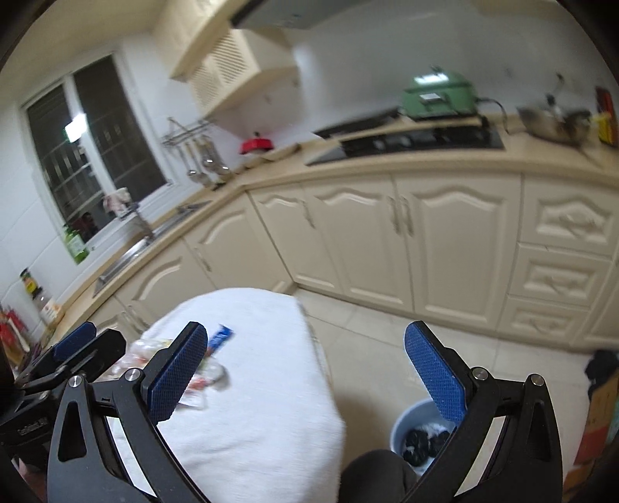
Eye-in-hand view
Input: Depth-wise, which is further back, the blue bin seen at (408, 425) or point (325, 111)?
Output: point (325, 111)
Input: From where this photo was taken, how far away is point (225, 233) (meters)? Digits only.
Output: 1.17
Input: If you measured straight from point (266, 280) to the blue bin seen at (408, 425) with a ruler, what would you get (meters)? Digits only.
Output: 1.08
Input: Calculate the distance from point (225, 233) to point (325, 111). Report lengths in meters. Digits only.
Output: 0.92
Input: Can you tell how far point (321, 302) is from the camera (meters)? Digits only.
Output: 1.41
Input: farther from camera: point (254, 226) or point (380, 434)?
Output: point (254, 226)
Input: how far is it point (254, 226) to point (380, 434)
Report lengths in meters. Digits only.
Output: 1.19
